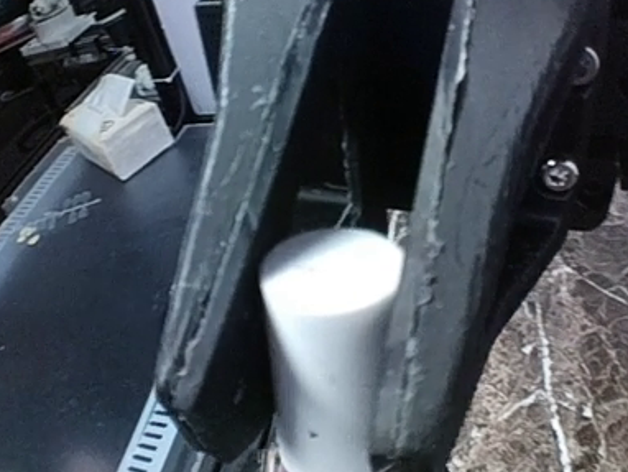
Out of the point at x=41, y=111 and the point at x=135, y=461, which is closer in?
The point at x=135, y=461
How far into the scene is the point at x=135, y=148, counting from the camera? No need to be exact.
28 inches
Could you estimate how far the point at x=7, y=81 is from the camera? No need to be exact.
128 inches
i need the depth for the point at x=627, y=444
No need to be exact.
13 inches
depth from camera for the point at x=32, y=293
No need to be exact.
23 inches
